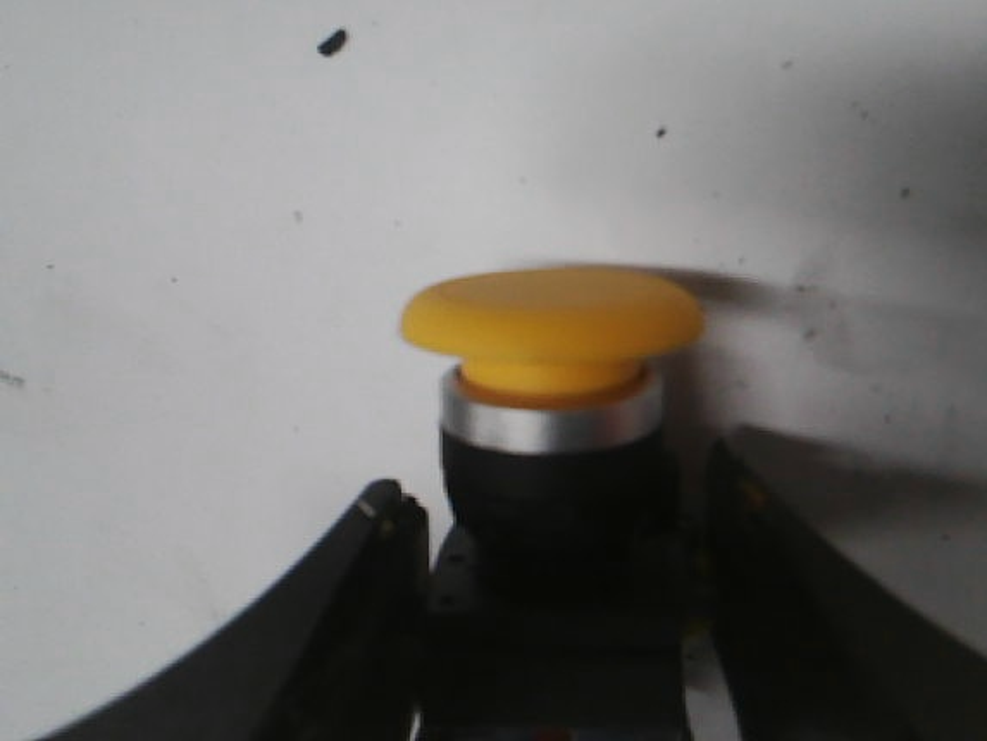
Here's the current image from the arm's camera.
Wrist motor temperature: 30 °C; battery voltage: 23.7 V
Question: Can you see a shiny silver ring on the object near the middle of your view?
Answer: Yes, there is one.

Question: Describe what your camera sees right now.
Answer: I see a yellow mushroom-shaped button with a silver ring and a black body, between the dark fingers of my gripper. Behind it is a whitish surface with dark specks and some shadows on the right.

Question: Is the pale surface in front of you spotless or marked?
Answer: It is marked with scattered dark specks.

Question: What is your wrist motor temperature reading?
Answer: 30 °C

